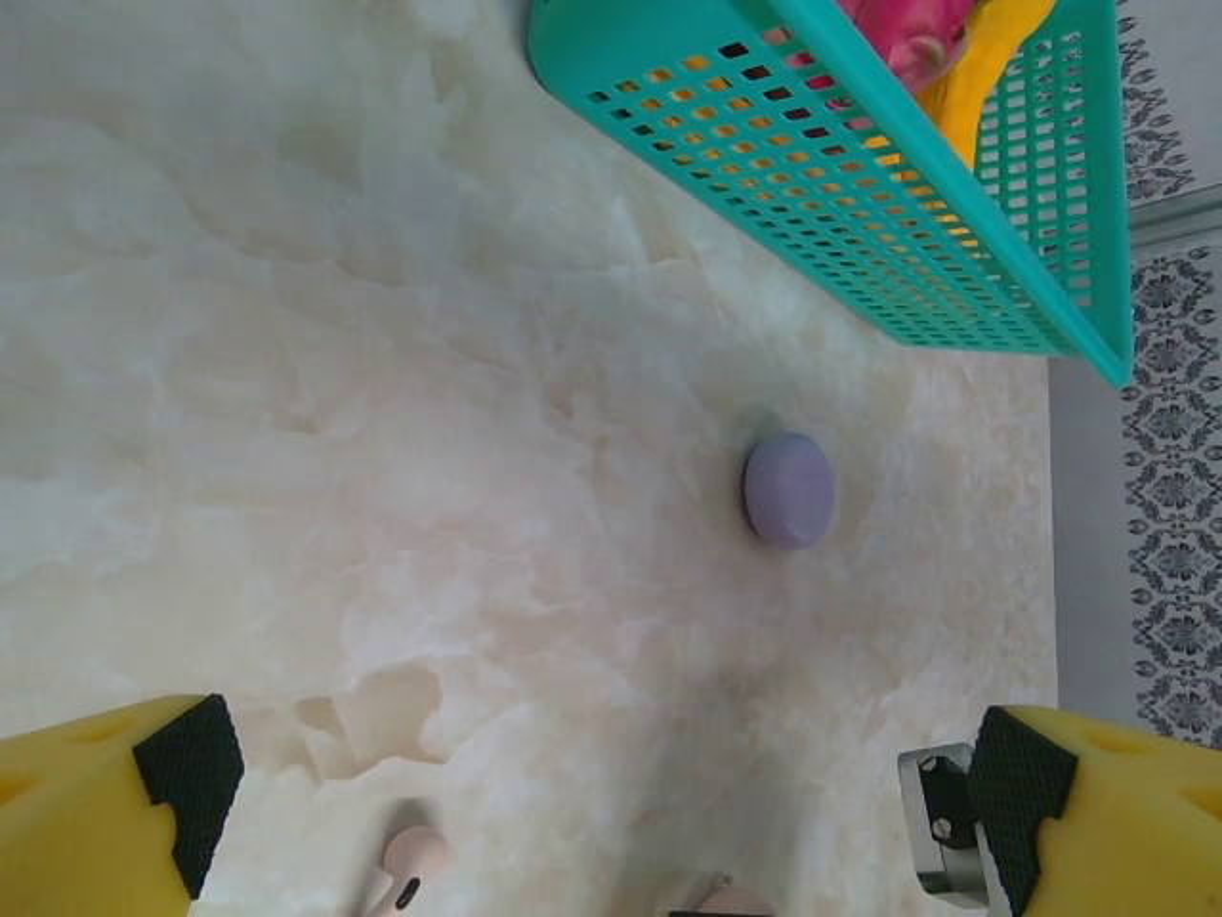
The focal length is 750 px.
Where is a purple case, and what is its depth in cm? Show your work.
Location: (785, 488)
Endpoints: (787, 432), (787, 549)
Span in pixels = 549 - 432 = 117 px
Actual span ≈ 4.7 cm
Depth = focal length * actual span / span in pixels = 750 * 4.7 / 117 = 30.1 cm
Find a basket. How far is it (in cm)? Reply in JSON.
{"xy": [839, 211], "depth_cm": 27.2}
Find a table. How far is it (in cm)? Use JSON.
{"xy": [382, 383], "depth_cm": 20.1}
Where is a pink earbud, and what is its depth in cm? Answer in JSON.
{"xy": [409, 862], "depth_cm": 18.4}
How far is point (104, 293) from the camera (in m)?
0.157
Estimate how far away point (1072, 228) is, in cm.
39.6
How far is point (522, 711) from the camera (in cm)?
22.4
